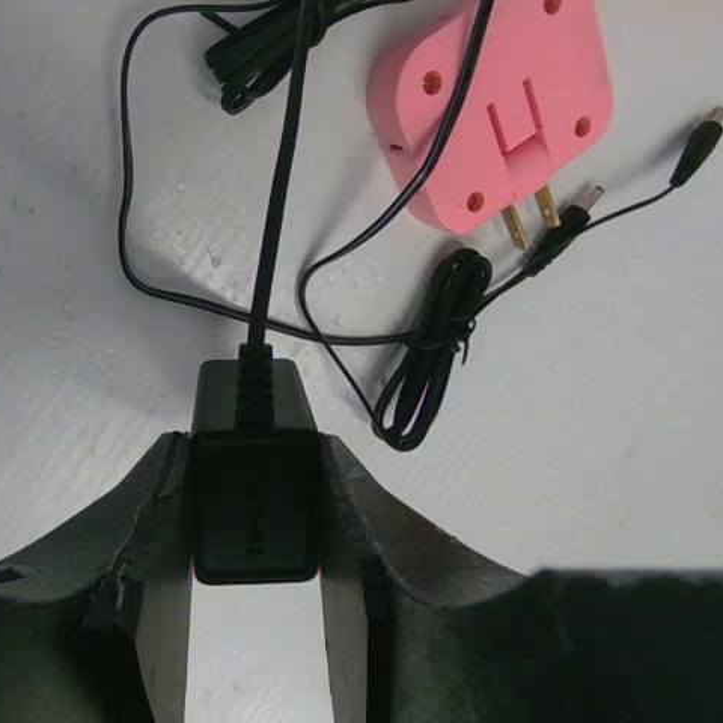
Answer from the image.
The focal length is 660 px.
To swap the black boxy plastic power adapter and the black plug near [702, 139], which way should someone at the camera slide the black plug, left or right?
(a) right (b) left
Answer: (b)
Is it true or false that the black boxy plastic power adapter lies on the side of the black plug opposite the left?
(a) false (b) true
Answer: (a)
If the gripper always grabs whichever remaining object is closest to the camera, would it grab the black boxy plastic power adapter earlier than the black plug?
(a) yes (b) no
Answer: (a)
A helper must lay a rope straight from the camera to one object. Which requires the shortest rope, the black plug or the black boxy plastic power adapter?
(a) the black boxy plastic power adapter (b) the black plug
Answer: (a)
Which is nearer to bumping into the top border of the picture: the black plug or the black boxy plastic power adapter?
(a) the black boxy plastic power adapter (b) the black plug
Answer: (b)
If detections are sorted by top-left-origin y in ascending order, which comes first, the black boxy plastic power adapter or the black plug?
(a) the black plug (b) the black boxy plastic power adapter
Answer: (a)
